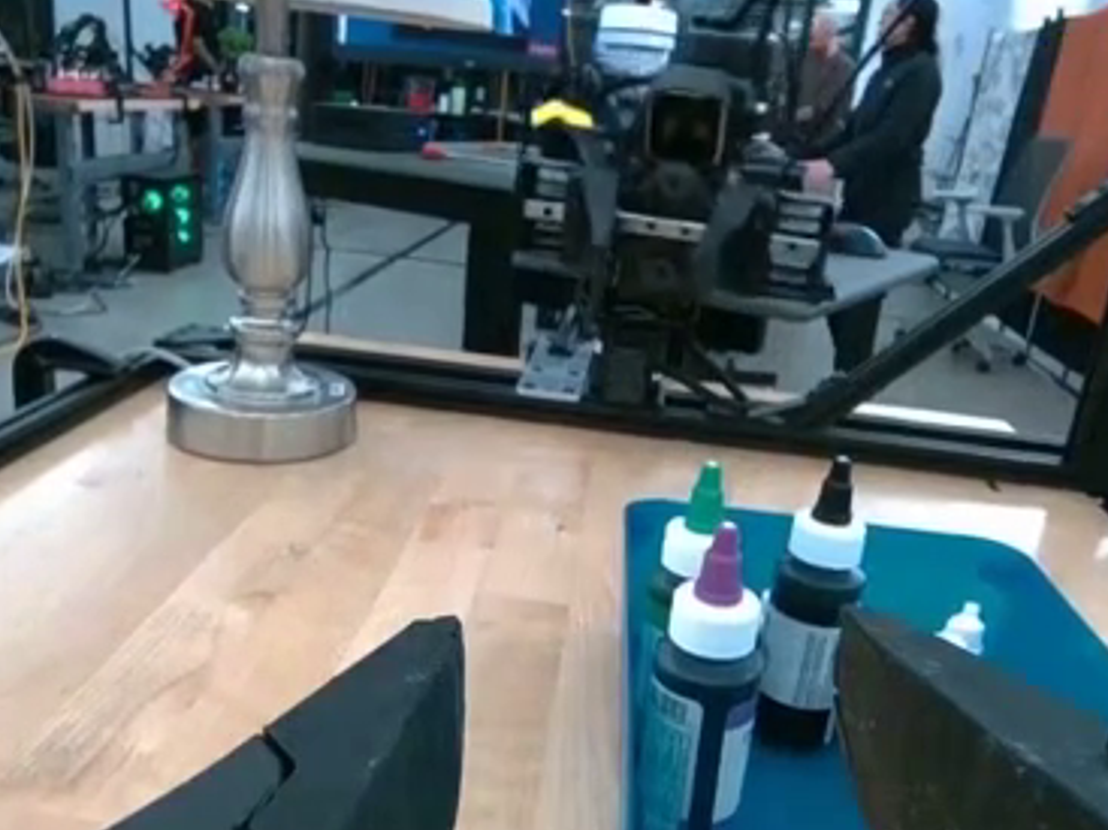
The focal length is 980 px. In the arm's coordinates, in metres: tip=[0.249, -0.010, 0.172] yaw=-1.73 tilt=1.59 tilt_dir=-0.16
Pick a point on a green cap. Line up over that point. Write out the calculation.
Green cap: pixel (707, 496)
Spot straight below the gripper: below the image
Gap right in the image ~ 0.052 m
Gap up in the image ~ 0.229 m
Image right, in the arm's axes = (cos(yaw), sin(yaw)) = (cos(-1.73), sin(-1.73)) = (-0.159, -0.987)
Image up, in the arm's axes = (-sin(yaw), cos(yaw)) = (0.987, -0.159)
Move = gap right * image right + gap up * image up = 0.052 * (-0.159, -0.987) + 0.229 * (0.987, -0.159) = (0.218, -0.088) m
New position = tip + move = (0.249, -0.010) + (0.218, -0.088) = (0.467, -0.098) m
Distance to move = sqrt(0.218**2 + (-0.088)**2) = 0.235 m
Lined up before the move (within 0.02 m)? 0.235 >= 0.02, so no
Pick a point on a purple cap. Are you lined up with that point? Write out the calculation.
Purple cap: pixel (720, 577)
Spot straight below the gripper: below the image
Gap right in the image ~ 0.051 m
Gap up in the image ~ 0.182 m
Image right, in the arm's axes = (cos(yaw), sin(yaw)) = (cos(-1.73), sin(-1.73)) = (-0.159, -0.987)
Image up, in the arm's axes = (-sin(yaw), cos(yaw)) = (0.987, -0.159)
Move = gap right * image right + gap up * image up = 0.051 * (-0.159, -0.987) + 0.182 * (0.987, -0.159) = (0.172, -0.079) m
New position = tip + move = (0.249, -0.010) + (0.172, -0.079) = (0.421, -0.089) m
Distance to move = sqrt(0.172**2 + (-0.079)**2) = 0.189 m
Lined up (within 0.02 m)? 0.189 >= 0.02, so no
